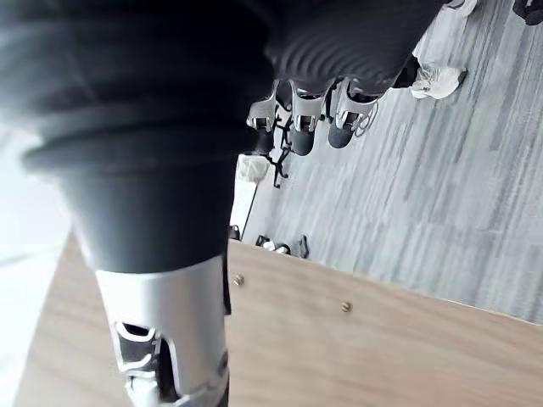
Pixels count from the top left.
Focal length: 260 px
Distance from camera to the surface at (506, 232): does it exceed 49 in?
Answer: no
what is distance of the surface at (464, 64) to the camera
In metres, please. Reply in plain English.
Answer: The surface at (464, 64) is at a depth of 0.927 m.
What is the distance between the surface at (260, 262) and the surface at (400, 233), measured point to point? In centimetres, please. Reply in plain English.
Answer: Measured point to point, the surface at (260, 262) and the surface at (400, 233) are 90.8 cm apart.
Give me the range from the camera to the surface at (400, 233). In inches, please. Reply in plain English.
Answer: The camera sees the surface at (400, 233) at a depth of 38.4 in.
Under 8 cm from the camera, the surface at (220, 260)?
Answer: yes
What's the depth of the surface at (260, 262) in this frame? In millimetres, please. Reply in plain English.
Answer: The camera is separated from the surface at (260, 262) by 239 mm.
